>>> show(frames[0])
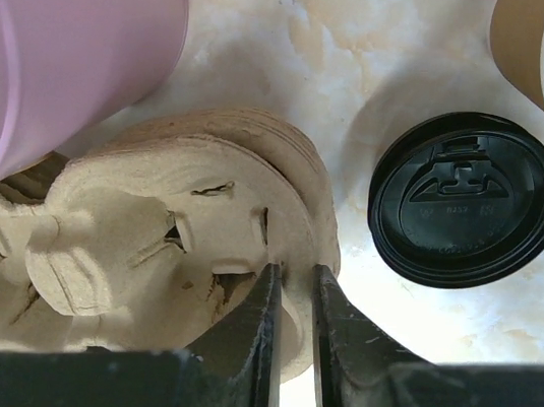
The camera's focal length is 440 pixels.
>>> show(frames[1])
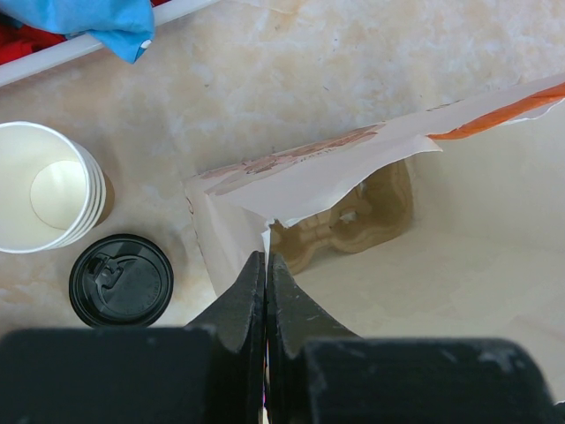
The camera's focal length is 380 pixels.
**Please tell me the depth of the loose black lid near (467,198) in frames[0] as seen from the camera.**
approx. 0.218 m

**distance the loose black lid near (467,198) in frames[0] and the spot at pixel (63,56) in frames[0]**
approx. 0.186 m

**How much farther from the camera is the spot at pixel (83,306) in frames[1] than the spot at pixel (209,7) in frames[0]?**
0.125 m

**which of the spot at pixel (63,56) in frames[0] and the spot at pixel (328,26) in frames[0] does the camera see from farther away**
the spot at pixel (328,26) in frames[0]

